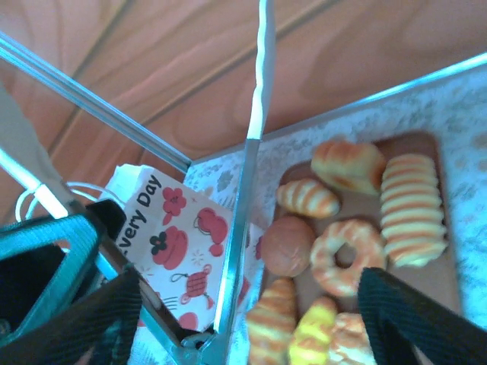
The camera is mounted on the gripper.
With the picture turned half a revolution, where would the round bun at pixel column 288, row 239 lie relative to the gripper, right or left? Answer: Left
To open up the sideways distance to the donut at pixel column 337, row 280, should the arm shift right or left as seen by the wrist camera? Answer: Left
Suppose the image is mirrored across its vertical midline. Is the donut then right or left of centre? Answer: Left
